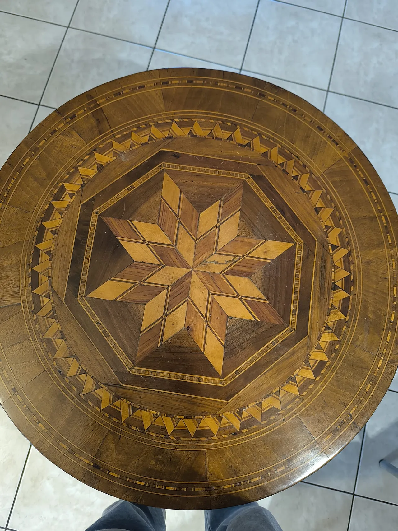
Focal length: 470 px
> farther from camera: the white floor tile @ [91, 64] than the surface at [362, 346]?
yes
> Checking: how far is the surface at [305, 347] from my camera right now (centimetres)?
108.9
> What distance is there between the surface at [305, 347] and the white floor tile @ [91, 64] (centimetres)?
123.1
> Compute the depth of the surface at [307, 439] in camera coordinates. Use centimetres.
105.9
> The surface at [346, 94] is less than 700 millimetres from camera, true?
no
